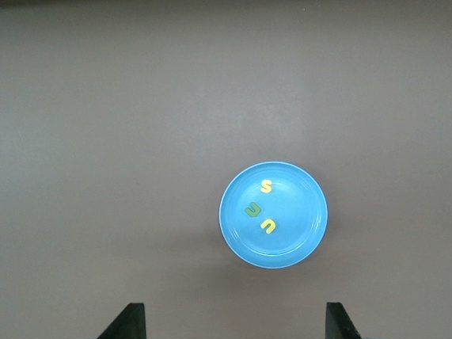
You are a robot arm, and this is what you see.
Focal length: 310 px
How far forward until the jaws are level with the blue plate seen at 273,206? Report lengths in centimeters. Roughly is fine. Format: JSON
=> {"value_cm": 41}
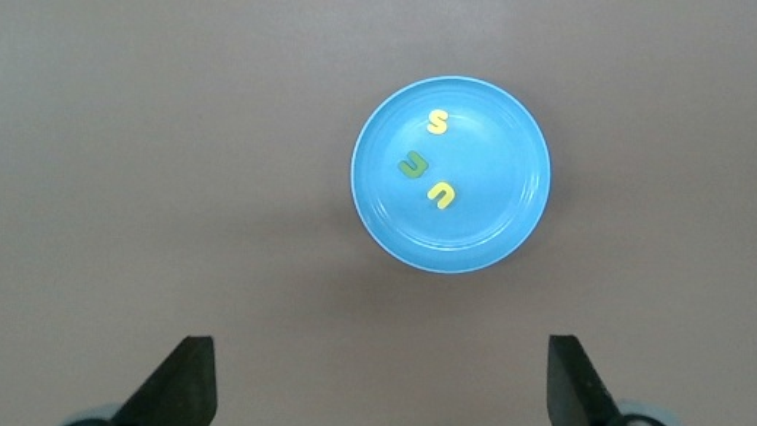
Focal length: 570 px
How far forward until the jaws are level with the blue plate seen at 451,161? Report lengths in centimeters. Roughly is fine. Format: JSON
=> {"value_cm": 41}
